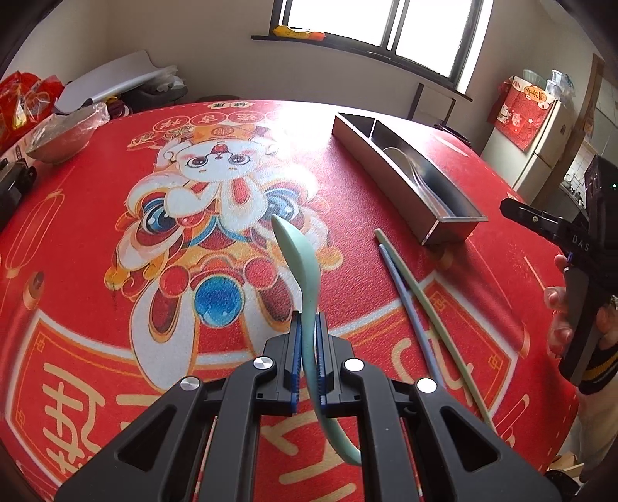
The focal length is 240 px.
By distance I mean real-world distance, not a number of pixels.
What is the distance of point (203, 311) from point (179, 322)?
0.019m

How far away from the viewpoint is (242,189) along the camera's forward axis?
23.1cm

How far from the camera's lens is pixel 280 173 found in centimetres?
26.0

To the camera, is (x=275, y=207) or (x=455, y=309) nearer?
(x=455, y=309)

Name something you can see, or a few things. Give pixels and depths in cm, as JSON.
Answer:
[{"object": "green chopstick", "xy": [429, 313], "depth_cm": 16.6}, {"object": "blue chopstick", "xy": [409, 308], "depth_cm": 16.6}, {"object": "tray", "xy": [391, 170], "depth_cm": 24.5}, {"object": "pale green spoon", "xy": [298, 256], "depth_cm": 13.3}]

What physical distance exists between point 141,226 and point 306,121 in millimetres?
353

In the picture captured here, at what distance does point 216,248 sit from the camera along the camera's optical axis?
0.178 meters

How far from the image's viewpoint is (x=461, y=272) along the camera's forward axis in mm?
207

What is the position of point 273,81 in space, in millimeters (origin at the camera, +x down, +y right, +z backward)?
(-901, -173, -970)

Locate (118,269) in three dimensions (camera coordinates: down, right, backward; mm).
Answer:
(10, -152, -148)

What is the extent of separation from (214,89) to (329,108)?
0.830 meters

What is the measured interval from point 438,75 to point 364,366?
77.39 inches

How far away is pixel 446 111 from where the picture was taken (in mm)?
1265

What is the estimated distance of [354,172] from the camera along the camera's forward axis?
290 mm

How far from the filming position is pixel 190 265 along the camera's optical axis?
6.45 inches

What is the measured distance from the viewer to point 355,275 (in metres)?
0.184

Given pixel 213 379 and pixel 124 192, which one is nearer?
pixel 213 379

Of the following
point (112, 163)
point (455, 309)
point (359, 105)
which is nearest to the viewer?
point (455, 309)
